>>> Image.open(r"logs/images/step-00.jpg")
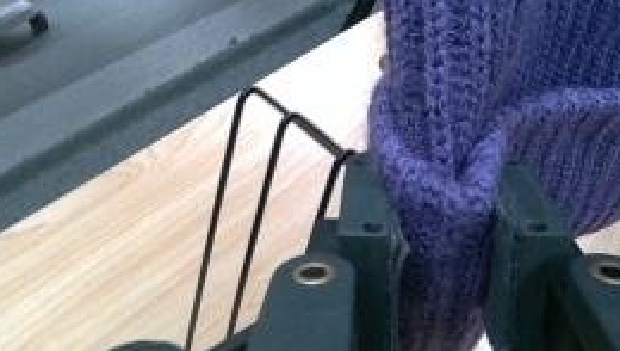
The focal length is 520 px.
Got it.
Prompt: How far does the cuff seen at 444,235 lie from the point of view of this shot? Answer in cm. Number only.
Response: 7.9

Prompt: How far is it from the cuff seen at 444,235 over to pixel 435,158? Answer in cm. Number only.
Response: 1.2

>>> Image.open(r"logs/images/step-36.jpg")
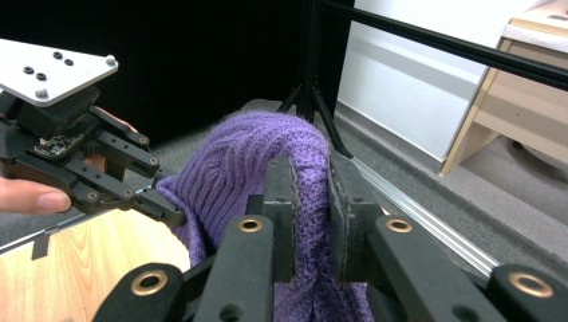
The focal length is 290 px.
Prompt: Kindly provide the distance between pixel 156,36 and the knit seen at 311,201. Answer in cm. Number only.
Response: 141.3

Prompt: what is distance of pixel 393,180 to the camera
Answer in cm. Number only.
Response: 142.5

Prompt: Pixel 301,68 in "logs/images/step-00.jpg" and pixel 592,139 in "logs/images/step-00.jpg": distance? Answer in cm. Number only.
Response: 43.0

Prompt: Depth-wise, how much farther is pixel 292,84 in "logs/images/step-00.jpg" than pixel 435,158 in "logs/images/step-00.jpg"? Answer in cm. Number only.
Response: 42.1

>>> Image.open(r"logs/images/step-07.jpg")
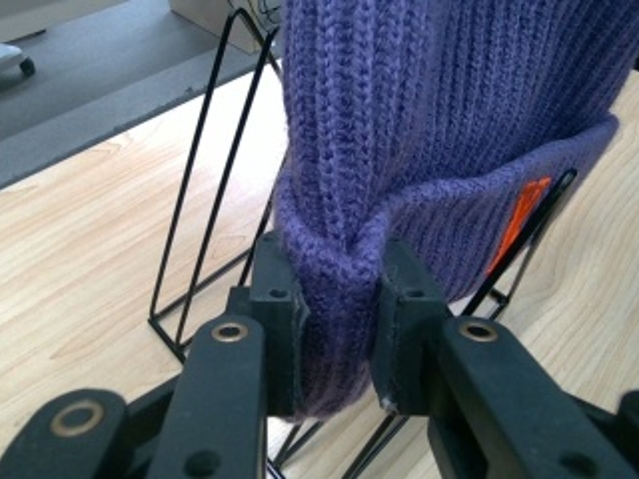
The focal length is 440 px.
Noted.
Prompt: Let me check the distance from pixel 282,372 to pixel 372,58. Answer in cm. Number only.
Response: 5.6

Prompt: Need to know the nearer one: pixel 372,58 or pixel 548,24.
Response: pixel 372,58

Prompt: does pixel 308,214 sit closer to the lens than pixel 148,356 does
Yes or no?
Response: Yes

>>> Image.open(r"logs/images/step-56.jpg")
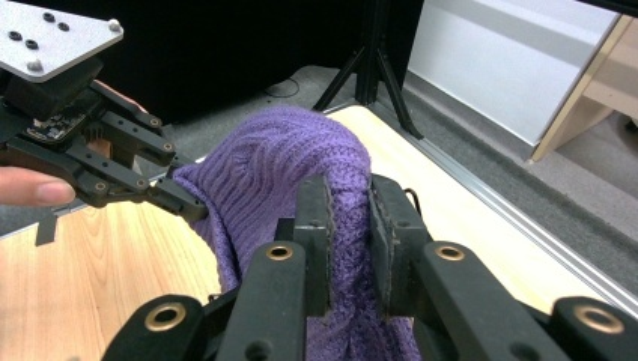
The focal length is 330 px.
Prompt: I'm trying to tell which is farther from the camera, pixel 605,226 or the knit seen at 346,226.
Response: pixel 605,226

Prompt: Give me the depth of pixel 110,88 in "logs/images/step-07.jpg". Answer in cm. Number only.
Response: 147.5

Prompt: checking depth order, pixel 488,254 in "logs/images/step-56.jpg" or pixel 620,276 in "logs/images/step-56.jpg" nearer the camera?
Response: pixel 488,254 in "logs/images/step-56.jpg"

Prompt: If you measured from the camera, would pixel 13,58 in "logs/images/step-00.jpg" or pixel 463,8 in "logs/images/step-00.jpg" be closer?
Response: pixel 463,8 in "logs/images/step-00.jpg"

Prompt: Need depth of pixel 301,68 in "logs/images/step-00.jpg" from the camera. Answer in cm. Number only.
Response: 51.9

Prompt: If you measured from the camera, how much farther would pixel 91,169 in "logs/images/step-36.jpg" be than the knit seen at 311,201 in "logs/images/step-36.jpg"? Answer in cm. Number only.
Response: 11.2

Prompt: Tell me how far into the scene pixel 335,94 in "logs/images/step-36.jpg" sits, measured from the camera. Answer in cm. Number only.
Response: 146.9

